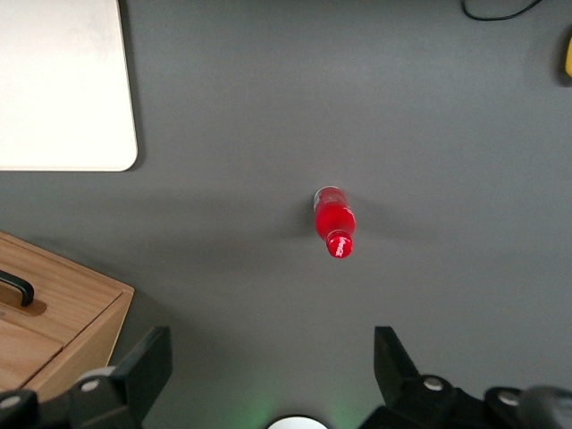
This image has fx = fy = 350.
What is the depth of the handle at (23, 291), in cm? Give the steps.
Real size ≈ 5.2 cm
Opposite edges: (7, 272), (32, 302)
Apparent size = √((32 − 7)² + (302 − 272)²) = 39 px
Depth = focal length × real size / apparent size = 350 × 5.2 / 39 = 46.7 cm
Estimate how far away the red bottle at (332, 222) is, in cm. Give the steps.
Real size ≈ 5.1 cm
Opposite edges: (316, 230), (352, 214)
Apparent size = √((352 − 316)² + (230 − 214)²) = 39 px
Depth = focal length × real size / apparent size = 350 × 5.1 / 39 = 45.8 cm
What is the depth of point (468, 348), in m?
0.636
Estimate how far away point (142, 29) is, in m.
0.492
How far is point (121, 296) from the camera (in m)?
0.592
